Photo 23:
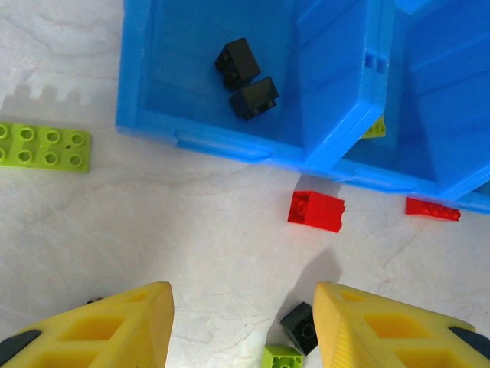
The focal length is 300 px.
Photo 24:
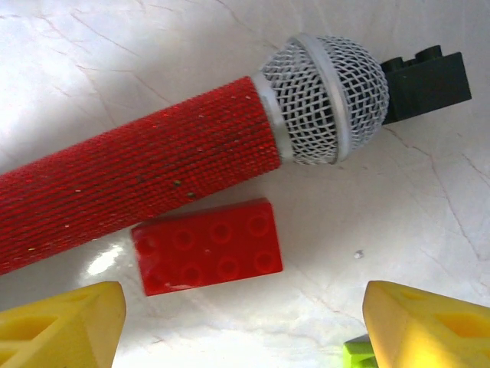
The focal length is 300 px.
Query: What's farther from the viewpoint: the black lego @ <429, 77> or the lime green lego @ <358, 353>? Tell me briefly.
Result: The lime green lego, by depth.
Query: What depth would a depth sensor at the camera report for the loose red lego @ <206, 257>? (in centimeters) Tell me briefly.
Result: The depth is 13.3 cm.
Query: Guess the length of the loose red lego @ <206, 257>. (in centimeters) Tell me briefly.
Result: 6.2 cm or so.
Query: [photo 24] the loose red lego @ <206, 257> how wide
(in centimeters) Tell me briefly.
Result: 3.3 cm wide.
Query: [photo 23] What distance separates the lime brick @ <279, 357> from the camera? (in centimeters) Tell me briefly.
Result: It's roughly 26.0 cm from the lens.
